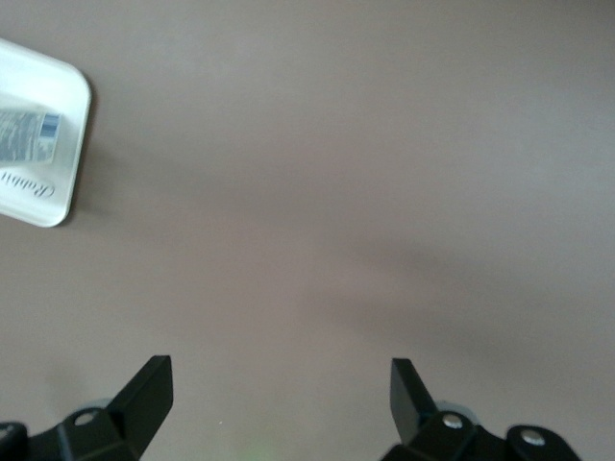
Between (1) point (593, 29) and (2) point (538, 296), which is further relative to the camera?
(2) point (538, 296)

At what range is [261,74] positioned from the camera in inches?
18.29

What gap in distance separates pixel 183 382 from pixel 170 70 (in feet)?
1.49

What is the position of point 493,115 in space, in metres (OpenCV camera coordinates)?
(0.231, -0.146, 0.464)

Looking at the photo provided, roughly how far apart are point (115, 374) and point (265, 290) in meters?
0.28

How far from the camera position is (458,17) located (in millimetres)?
440

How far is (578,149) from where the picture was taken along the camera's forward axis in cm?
47.0

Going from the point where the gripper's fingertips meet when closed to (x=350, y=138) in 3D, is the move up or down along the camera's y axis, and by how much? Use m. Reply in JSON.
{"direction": "up", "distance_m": 0.180}

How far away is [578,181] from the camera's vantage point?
479mm

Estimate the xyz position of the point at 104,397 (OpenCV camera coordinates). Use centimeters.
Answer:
(-33.0, 26.5, 59.1)

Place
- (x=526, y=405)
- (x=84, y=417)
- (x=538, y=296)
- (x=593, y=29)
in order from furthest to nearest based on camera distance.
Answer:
(x=526, y=405), (x=538, y=296), (x=593, y=29), (x=84, y=417)

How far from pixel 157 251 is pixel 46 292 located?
18.8 centimetres

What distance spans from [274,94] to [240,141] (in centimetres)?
7.4

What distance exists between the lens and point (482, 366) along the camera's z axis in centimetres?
54.8

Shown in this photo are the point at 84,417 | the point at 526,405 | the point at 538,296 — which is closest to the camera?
the point at 84,417

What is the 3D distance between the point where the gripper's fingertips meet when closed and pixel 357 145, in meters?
0.37

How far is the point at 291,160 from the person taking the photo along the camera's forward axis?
48.9cm

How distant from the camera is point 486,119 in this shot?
1.529ft

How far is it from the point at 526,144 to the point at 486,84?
9.2cm

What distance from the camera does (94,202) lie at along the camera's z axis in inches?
20.24

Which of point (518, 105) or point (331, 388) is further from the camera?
point (331, 388)

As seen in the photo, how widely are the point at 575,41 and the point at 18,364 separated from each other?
35.54 inches

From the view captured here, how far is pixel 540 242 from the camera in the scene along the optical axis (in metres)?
0.50

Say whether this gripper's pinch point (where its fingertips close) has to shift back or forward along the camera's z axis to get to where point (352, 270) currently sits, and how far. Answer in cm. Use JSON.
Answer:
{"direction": "forward", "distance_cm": 35.8}

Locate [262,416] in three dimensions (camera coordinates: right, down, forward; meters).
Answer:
(-0.075, 0.293, 0.587)

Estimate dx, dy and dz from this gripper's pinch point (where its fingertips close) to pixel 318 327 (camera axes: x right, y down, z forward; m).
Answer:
(0.023, 0.081, 0.381)

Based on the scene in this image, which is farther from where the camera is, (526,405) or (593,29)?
(526,405)
